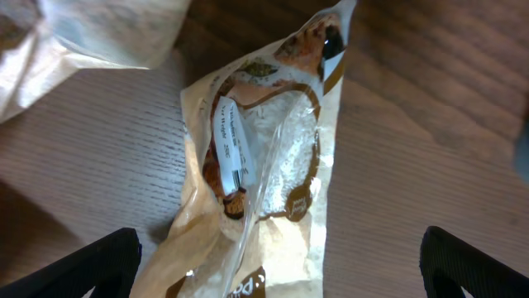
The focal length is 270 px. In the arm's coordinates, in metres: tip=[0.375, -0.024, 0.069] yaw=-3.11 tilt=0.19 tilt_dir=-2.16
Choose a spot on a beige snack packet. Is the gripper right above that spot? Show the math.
Beige snack packet: at (241, 249)
Spot straight below the gripper: (258, 211)
Gap right in the picture ≈ -0.008 m
Gap up in the picture ≈ -0.021 m
Picture right, in the arm's axes = (cos(yaw), sin(yaw)) = (cos(-3.11), sin(-3.11)) = (-1.000, -0.032)
Picture up, in the arm's axes = (-sin(yaw), cos(yaw)) = (0.032, -1.000)
Move = gap right · picture right + gap up · picture up = -0.008 · (-1.000, -0.032) + (-0.021) · (0.032, -1.000) = (0.007, 0.021) m
Goal = tip + move = (0.375, -0.024) + (0.007, 0.021) = (0.382, -0.003) m
Distance to move = √(0.007² + 0.021²) = 0.022 m
Lined up (within 0.02 m)? 0.022 ≥ 0.02, so no
